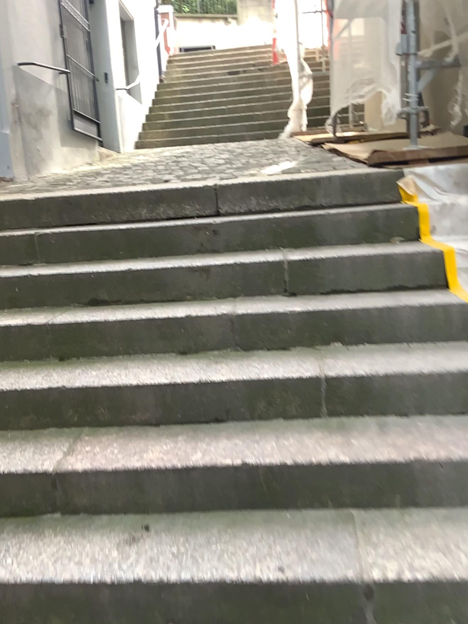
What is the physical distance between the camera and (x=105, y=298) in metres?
2.55

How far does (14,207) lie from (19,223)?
0.35 ft

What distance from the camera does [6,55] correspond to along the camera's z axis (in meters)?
4.47

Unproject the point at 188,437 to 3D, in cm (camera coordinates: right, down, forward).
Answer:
(-15, 42, 189)

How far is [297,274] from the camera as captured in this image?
2.51 metres

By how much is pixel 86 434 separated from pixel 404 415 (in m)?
1.09

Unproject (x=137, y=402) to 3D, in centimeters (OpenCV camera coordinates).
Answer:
(-34, 32, 200)

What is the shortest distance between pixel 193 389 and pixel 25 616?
0.83 metres

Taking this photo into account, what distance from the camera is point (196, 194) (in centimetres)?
300

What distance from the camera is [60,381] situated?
2085mm

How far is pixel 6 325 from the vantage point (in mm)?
2450

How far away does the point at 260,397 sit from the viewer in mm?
1978

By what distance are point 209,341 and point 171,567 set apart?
94cm

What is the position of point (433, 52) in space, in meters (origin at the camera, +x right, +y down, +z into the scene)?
(1.03, -1.33, 2.91)

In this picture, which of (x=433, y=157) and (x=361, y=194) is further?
(x=433, y=157)

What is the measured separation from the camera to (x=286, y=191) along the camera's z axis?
2.95 meters

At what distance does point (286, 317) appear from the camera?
2251mm

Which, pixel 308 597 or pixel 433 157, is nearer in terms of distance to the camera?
pixel 308 597

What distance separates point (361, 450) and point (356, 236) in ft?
4.19

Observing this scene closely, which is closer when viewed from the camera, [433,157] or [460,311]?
[460,311]

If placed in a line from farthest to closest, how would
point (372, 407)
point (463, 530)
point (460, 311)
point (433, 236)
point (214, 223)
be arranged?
point (214, 223)
point (433, 236)
point (460, 311)
point (372, 407)
point (463, 530)

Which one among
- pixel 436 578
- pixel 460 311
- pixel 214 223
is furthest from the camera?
pixel 214 223

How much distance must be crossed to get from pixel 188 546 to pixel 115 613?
0.81 feet
